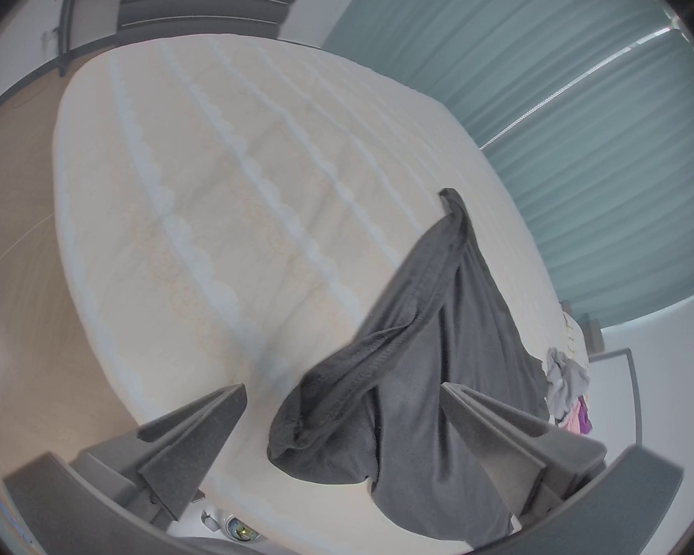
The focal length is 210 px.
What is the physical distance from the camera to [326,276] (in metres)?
0.16

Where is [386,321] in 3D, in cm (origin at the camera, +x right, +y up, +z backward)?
(3.4, -3.7, -17.5)

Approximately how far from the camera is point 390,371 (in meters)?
0.15

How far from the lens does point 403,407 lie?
14.9 centimetres

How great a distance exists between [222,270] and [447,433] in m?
0.24

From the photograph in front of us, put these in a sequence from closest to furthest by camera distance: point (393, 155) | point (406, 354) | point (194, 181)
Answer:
point (194, 181) → point (406, 354) → point (393, 155)

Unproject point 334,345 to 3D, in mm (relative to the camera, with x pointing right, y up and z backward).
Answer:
(-9, -49, -148)

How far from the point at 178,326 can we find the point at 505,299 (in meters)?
0.49

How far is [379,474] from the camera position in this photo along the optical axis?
0.387ft

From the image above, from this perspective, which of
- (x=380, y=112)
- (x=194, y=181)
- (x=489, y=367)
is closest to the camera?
(x=194, y=181)

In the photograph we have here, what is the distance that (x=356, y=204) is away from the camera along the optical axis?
0.690 ft

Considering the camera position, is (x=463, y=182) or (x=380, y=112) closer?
(x=380, y=112)

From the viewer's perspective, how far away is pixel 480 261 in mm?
309

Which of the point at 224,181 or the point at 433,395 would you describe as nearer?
the point at 224,181

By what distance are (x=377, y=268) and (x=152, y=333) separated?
17.8 centimetres

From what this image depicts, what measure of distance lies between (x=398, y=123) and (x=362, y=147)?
198 mm

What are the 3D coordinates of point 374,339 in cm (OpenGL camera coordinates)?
(2.2, -4.9, -16.2)

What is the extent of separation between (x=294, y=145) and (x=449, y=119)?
99.7cm

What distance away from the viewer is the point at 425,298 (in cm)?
20.6

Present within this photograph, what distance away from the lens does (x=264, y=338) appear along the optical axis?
12.4cm

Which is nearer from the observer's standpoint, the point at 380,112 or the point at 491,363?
the point at 491,363

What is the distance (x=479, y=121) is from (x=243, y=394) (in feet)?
5.61

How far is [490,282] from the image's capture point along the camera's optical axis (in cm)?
30.9
